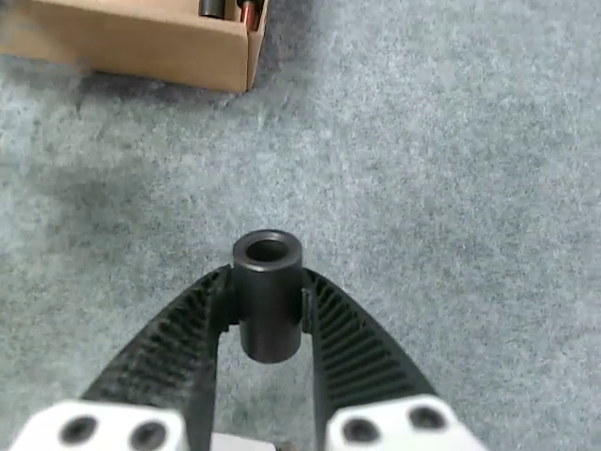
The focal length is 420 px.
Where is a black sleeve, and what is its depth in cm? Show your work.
Location: (268, 282)
Opposite edges: (268, 229), (268, 363)
Apparent size = 363 − 229 = 134 px
True size ≈ 4.2 cm
Distance = focal length × true size / apparent size = 420 × 4.2 / 134 = 13.2 cm
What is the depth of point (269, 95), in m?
0.296
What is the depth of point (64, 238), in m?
0.265
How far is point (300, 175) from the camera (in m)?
0.288
